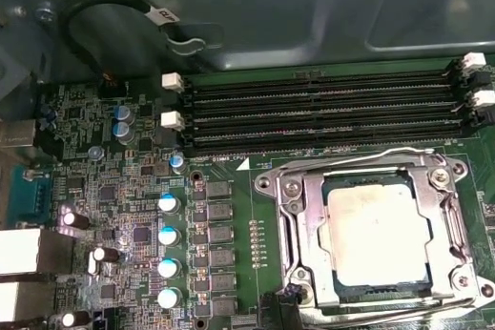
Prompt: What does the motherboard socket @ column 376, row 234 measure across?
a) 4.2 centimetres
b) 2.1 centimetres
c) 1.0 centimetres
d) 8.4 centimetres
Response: d

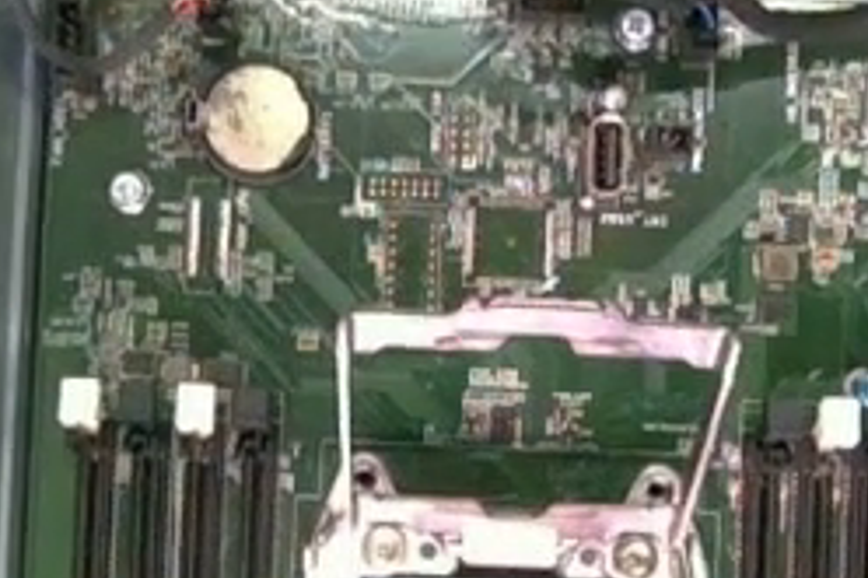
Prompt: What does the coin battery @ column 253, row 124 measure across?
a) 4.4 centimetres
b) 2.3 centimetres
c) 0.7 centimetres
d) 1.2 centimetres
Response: b

